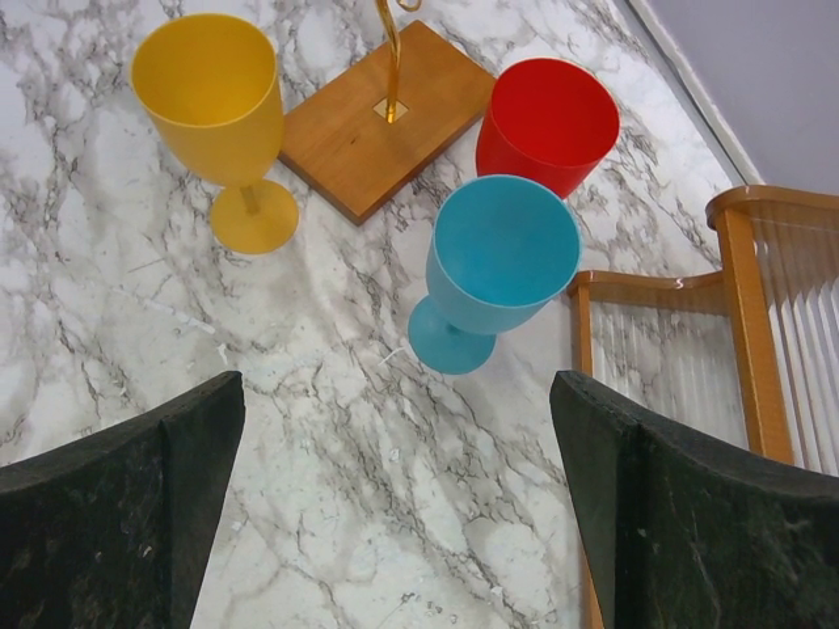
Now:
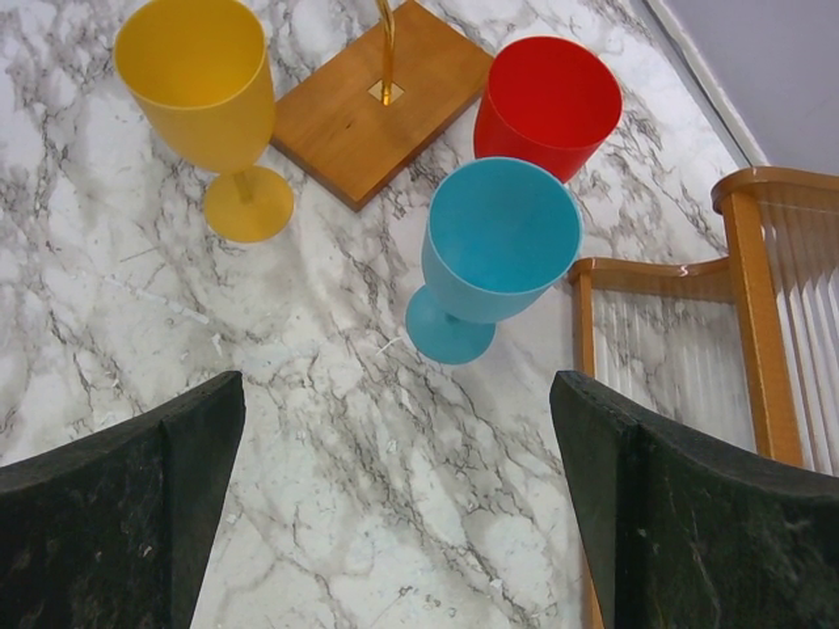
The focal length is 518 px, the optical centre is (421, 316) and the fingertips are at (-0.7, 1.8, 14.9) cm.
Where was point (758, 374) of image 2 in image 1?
[751, 385]
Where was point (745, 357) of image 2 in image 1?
[739, 368]
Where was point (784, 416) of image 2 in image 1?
[777, 426]
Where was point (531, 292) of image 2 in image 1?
[532, 306]
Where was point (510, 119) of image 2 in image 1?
[512, 138]
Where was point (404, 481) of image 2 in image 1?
[406, 489]
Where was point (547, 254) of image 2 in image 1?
[549, 268]
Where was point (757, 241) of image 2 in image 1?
[749, 256]
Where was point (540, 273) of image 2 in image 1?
[542, 286]
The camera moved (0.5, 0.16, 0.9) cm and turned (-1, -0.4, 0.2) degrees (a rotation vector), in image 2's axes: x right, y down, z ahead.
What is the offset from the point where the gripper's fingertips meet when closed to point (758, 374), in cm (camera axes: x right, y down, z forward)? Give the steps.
Same point in image 1: (751, 385)
Lens distortion: small
Without the rotation = (751, 385) rotated by (1, 0.4, -0.2) degrees = (756, 375)
Shift in x = 756 − 758 = -2 px, too small to triangulate
Depth ≈ 26.9 cm
Right of the camera ≈ 17.7 cm
Down from the camera ≈ 3.0 cm
From the fingertips = (right, down, depth) − fingertips = (17.7, 3.0, 26.9) − (-0.7, 1.8, 14.9) = (18.4, 1.2, 12.0) cm
Between the fingers? no
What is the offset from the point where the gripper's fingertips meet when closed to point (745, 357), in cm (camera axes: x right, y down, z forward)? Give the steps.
Same point in image 1: (739, 368)
Lens distortion: small
Without the rotation = (739, 368) rotated by (1, 0.4, -0.2) degrees = (744, 358)
Shift in x = 744 − 745 = -1 px, too small to triangulate
Depth ≈ 27.9 cm
Right of the camera = (x − centre x) × depth / focal length = (745 − 421) × 27.9 / 518 = 17.5 cm
Down from the camera = (y − centre y) × depth / focal length = (357 − 316) × 27.9 / 518 = 2.2 cm
From the fingertips = (right, down, depth) − fingertips = (17.5, 2.2, 27.9) − (-0.7, 1.8, 14.9) = (18.2, 0.4, 13.0) cm
Between the fingers? no
